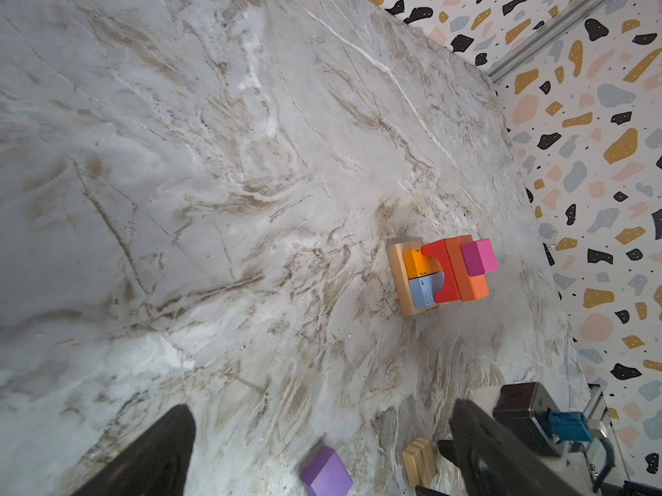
Input: What is the distance between the camera and the tower at pixel (442, 273)? Use meters.
Output: 0.296 m
Input: Please report the distance between the lens and the surface at (438, 473). Use meters.
Output: 0.287 m
Input: Given the surface at (260, 109) and the surface at (141, 140), return the one closer to the camera.
Output: the surface at (141, 140)
Input: What is the distance between the surface at (438, 473) and the tower at pixel (442, 273), measured point to point? Use meters.
Output: 0.195 m
Input: Check whether the distance from the camera to the surface at (203, 362) exceeds 0.25 m. Return a boolean.
Output: false
Input: Could you work out the distance between the surface at (480, 26) and the surface at (260, 109)? Use meters.
Output: 0.587 m
Input: What's the range from the camera to the surface at (411, 173)? Use meters.
Output: 0.399 m
